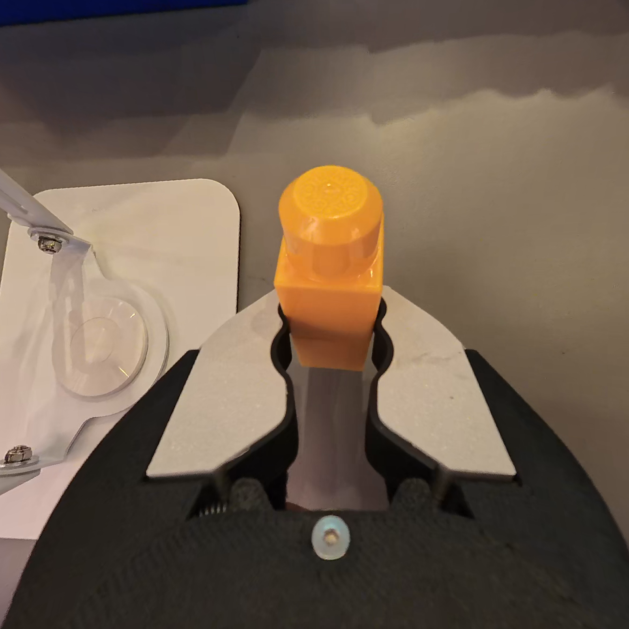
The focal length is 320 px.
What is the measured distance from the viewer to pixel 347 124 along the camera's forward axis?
21.7 centimetres

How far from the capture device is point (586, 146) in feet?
0.616

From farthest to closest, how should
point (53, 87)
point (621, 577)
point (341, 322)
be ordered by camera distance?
point (53, 87) > point (341, 322) > point (621, 577)

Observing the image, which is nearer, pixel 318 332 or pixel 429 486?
pixel 429 486

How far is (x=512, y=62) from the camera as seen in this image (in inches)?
8.06

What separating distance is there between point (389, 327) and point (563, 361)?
13.8cm

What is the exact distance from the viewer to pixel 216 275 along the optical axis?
0.210 metres

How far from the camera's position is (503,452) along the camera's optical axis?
6.3cm

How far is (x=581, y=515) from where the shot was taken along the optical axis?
0.052m

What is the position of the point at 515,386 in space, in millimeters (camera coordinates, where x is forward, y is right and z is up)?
(173, 114, -41)

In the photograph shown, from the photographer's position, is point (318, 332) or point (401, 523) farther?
point (318, 332)

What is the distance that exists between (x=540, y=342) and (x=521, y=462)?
0.145 metres

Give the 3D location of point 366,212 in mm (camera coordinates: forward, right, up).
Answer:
(76, 13, 25)

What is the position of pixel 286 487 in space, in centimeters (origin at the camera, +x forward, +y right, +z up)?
(18.4, -1.5, -10.0)

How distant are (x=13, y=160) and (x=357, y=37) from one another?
0.890ft

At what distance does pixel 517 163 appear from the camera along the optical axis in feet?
0.634

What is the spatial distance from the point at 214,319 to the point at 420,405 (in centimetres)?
15.9

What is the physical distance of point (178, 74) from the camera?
245mm

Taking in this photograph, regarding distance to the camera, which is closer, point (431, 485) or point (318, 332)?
point (431, 485)

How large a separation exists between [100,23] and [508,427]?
38.6cm

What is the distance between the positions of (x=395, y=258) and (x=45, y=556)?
0.611 ft

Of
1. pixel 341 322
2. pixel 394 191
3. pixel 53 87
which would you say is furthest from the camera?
pixel 53 87

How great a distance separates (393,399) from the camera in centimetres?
7.5
